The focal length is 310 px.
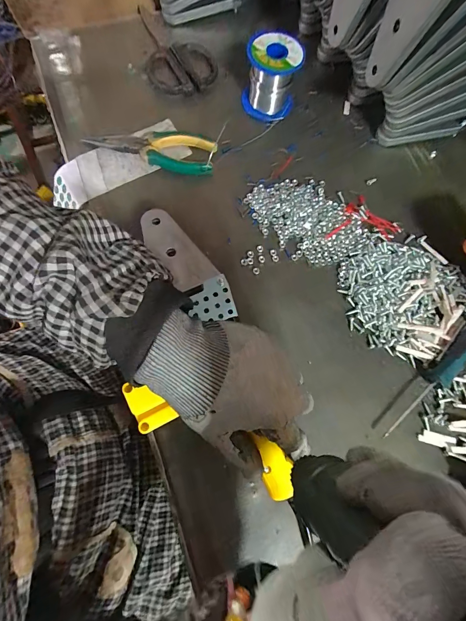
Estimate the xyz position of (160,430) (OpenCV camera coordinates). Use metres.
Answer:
(-0.071, 0.118, 0.303)

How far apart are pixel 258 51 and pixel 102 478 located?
49.7 centimetres

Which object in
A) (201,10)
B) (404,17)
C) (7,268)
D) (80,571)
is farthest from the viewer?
(201,10)

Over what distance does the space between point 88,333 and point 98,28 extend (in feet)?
1.51

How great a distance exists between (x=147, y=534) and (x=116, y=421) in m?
0.15

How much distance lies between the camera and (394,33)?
0.28 m

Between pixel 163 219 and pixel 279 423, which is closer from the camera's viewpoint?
pixel 279 423

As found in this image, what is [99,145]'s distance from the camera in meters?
0.37

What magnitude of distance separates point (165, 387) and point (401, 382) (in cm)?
24.1

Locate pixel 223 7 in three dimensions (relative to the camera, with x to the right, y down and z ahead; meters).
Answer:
(-0.014, -0.411, 0.422)

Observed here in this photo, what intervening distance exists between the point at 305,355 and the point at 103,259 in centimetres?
20.4

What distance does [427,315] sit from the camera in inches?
12.90

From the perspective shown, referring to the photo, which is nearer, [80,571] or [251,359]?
[251,359]

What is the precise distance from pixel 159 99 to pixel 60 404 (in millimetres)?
390

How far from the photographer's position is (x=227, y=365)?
0.21m

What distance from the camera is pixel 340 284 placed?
334mm

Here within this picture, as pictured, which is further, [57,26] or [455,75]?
[57,26]

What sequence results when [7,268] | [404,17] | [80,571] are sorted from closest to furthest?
[7,268]
[404,17]
[80,571]

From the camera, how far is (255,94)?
0.38 m

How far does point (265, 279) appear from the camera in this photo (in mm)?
333

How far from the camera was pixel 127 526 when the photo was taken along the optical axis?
36.8cm

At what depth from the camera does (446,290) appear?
33.1 centimetres

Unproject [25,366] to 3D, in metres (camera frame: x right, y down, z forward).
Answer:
(-0.243, 0.066, 0.364)
